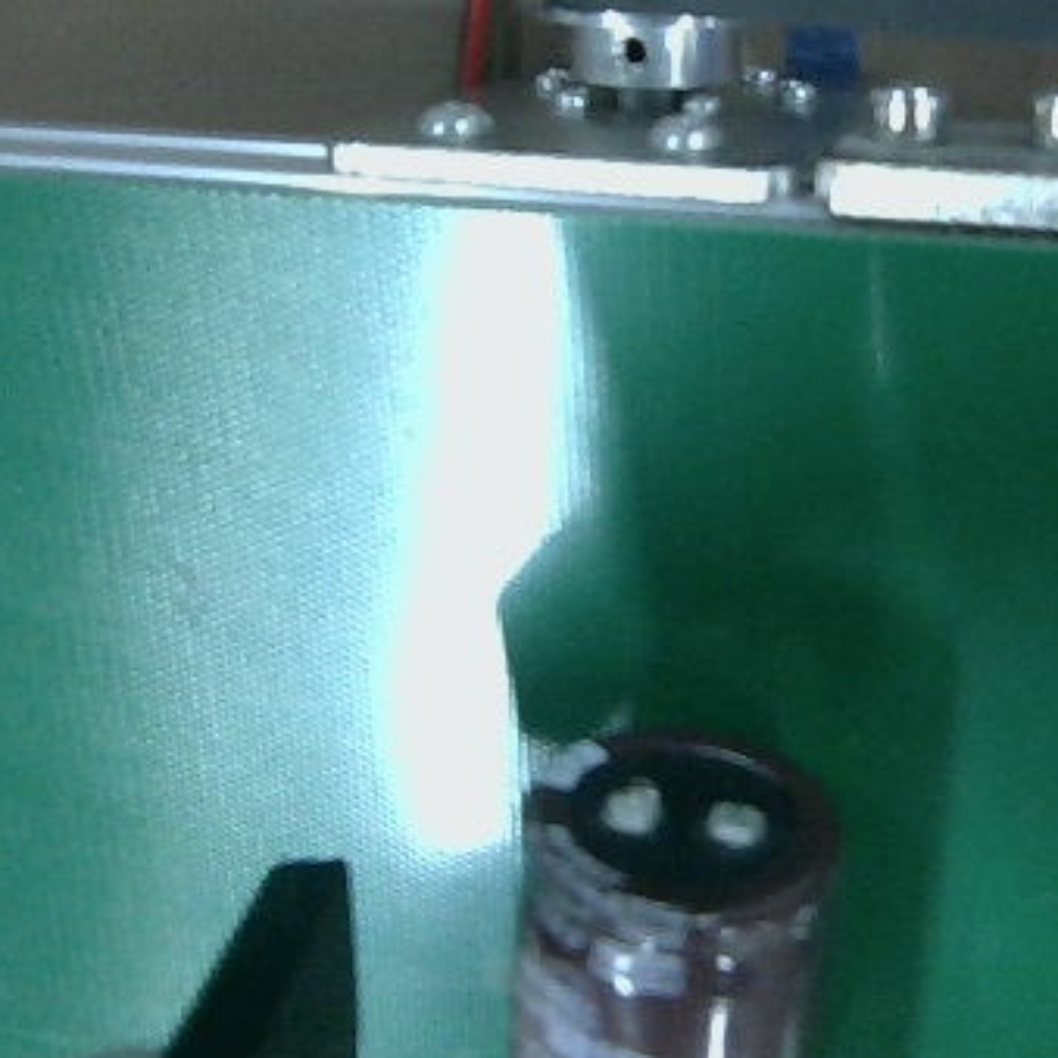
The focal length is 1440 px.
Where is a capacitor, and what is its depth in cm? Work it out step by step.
Location: (681, 853)
Opposite edges: (526, 910), (816, 926)
Apparent span = sqrt((816 - 526)**2 + (926 - 910)**2) = 290 px
Real span ~ 2.8 cm
Distance = focal length * real span / apparent span = 1440 * 2.8 / 290 = 13.9 cm
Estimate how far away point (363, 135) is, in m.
0.146
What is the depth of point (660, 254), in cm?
13.5
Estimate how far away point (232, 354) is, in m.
0.152
